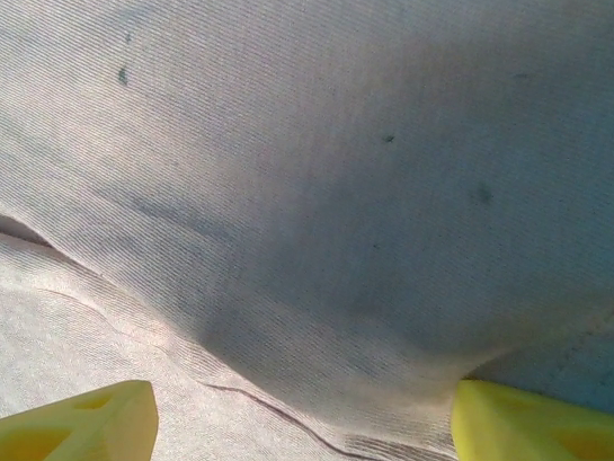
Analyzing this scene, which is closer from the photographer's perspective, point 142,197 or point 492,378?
point 492,378

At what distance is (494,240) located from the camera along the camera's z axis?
8.3 centimetres

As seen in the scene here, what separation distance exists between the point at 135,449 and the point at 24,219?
3.17 inches

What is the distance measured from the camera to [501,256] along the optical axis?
83 mm

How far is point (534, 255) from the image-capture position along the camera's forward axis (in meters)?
0.08

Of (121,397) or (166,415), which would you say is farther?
(166,415)

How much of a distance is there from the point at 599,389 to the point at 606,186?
37 mm

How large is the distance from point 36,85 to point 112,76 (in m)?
0.03

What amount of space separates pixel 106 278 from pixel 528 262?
4.03 inches

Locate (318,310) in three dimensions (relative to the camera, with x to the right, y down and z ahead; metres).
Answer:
(0.003, 0.018, 0.101)

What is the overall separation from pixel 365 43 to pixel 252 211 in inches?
1.68

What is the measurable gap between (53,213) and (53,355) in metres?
0.05

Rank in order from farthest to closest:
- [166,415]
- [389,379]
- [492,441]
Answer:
[166,415] > [389,379] > [492,441]

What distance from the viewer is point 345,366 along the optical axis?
0.331ft

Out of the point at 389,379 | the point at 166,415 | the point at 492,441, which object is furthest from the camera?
the point at 166,415

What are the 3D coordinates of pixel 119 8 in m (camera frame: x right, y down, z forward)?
(-0.043, -0.051, 0.101)

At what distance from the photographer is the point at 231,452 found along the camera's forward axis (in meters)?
0.12

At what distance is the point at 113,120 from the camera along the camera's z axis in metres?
0.11

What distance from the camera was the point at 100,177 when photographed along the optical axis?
11.6cm

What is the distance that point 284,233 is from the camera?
100mm

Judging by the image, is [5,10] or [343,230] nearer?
[343,230]

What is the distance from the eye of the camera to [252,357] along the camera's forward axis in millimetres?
107

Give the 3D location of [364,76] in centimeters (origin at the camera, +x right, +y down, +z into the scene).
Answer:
(1.1, -2.9, 8.5)
